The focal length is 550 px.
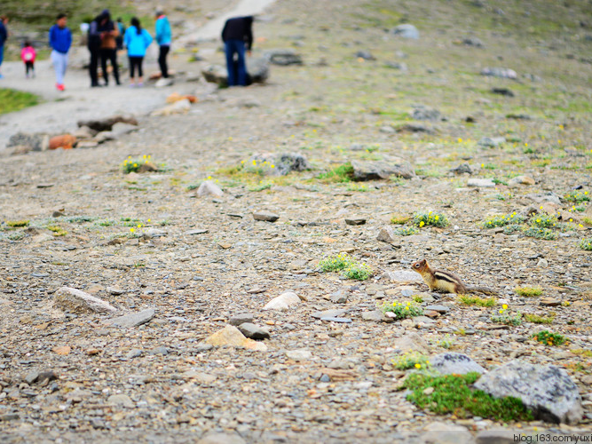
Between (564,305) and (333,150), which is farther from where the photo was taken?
(333,150)

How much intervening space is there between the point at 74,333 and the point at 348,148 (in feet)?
25.7

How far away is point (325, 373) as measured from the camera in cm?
422

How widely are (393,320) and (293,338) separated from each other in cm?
96

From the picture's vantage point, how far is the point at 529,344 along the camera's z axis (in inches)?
179

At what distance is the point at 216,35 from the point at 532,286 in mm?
26648

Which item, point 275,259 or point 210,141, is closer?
point 275,259

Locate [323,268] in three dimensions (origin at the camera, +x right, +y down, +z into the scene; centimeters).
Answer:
(31, 53, 622)

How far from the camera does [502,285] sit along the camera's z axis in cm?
567

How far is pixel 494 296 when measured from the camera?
5.42 m

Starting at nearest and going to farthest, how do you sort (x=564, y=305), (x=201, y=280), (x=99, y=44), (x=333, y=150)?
(x=564, y=305) → (x=201, y=280) → (x=333, y=150) → (x=99, y=44)

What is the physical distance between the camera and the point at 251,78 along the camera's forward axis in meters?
19.0

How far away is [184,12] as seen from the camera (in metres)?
35.6

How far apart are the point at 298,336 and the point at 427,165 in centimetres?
649

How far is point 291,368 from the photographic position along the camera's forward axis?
14.2 ft

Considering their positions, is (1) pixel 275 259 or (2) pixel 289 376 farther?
(1) pixel 275 259

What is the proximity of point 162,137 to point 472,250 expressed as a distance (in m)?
9.00

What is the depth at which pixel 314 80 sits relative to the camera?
1991cm

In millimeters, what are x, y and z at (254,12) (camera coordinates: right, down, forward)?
(-2620, -13157, 34453)

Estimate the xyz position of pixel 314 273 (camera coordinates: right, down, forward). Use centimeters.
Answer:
(21, 59, 616)

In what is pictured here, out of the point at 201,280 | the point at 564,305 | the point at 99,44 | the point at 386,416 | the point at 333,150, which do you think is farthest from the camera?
the point at 99,44

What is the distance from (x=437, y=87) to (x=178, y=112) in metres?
9.40

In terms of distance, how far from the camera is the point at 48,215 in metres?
8.58
